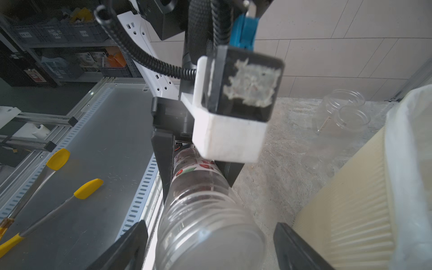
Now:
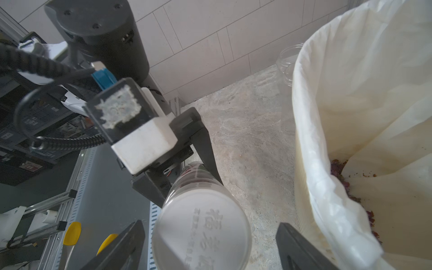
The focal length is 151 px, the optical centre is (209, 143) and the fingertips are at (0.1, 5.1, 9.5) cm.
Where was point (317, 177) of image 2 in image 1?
[422, 237]
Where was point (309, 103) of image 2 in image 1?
[415, 153]
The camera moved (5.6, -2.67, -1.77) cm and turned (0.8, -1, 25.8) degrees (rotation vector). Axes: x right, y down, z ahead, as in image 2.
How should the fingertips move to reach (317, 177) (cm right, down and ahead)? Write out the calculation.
Match in image 1: (422, 237)
Lens distortion: small
Corrected for the turn = (422, 237) rotated by (-0.8, 1, -25.8) degrees = (452, 136)
Shift in x = 452 - 317 = 135 px
Pixels from centre = 452 - 209 = 243 px
Depth = (focal length * move right - pixels from centre * move ahead) / shift = (151 * 5.6 - 243 * (-1.77)) / 135 = (845.6 - (-430.11)) / 135 = 1275.71 / 135 = 9.4 cm
Right of the camera = (x - centre x) * depth / focal length = (317 - 209) * 9.4 / 151 = 6.7 cm
Down from the camera = (y - centre y) * depth / focal length = (177 - 143) * 9.4 / 151 = 2.1 cm
Offset = (right, down, depth) - fingertips = (6.7, 2.1, 9.4) - (0.1, 5.1, 9.5) = (6.6, -3.0, -0.1) cm
Between the fingers? no
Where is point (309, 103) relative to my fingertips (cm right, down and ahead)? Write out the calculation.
Match in image 1: (415, 153)
Lens distortion: small
Corrected for the turn = (415, 153) rotated by (-0.8, 1, -25.8) degrees = (406, 62)
Shift in x = 406 - 309 = 97 px
Pixels from centre = 406 - 209 = 197 px
Depth = (focal length * move right - pixels from centre * move ahead) / shift = (151 * 5.6 - 197 * (-1.77)) / 97 = (845.6 - (-348.69)) / 97 = 1194.29 / 97 = 12.3 cm
Right of the camera: about 8.1 cm
Down from the camera: about -3.1 cm
Offset = (right, down, depth) - fingertips = (8.1, -3.1, 12.3) - (0.1, 5.1, 9.5) = (8.0, -8.2, 2.8) cm
Between the fingers? no
